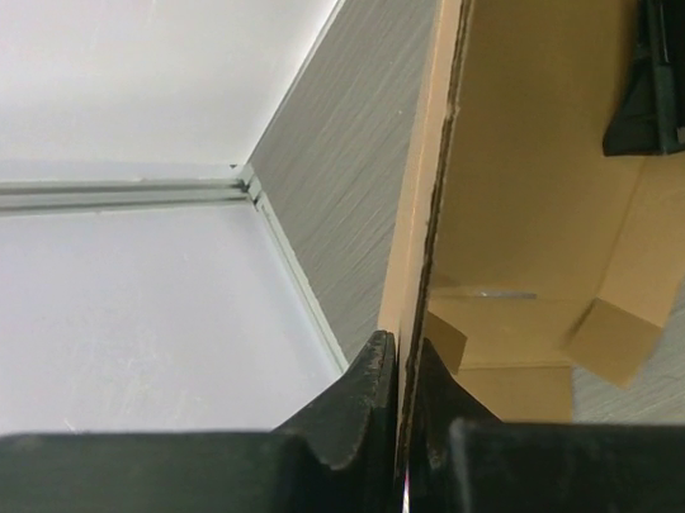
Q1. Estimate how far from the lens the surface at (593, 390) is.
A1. 45.1cm.

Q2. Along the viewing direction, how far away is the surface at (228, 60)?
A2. 68.7cm.

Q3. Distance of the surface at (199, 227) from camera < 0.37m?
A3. No.

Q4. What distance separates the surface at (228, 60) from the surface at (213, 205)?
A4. 26.5cm.

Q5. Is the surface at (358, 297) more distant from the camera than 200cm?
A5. No.

